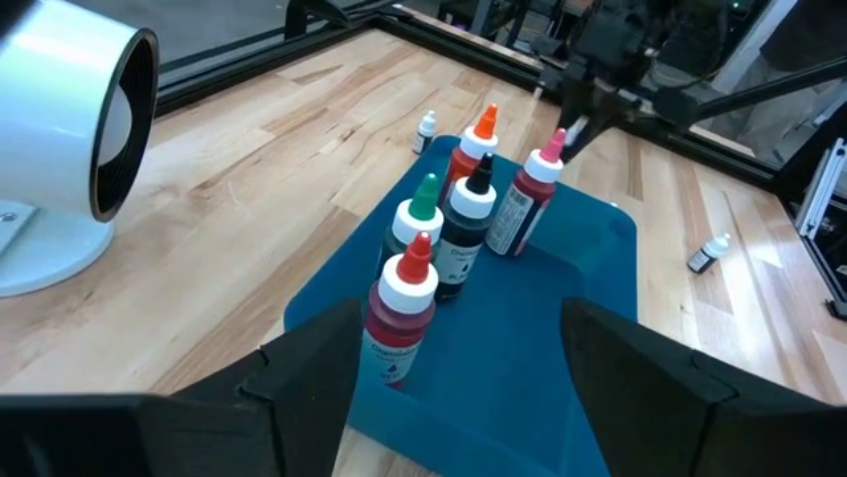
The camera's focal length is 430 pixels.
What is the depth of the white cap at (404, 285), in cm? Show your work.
Actual size: about 2.6 cm
Opposite edges: (380, 277), (433, 294)
Size in pixels = sqrt((433 - 380)^2 + (294 - 277)^2) = 56 px
Distance = focal length * actual size / size in pixels = 430 * 2.6 / 56 = 20.0 cm
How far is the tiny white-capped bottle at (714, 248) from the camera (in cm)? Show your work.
Actual size: about 5.5 cm
Opposite edges: (691, 269), (730, 235)
Size in pixels = sqrt((730 - 691)^2 + (269 - 235)^2) = 52 px
Distance = focal length * actual size / size in pixels = 430 * 5.5 / 52 = 45.5 cm
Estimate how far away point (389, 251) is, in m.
0.244
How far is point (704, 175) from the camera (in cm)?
65.6
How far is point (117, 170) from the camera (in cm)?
25.1
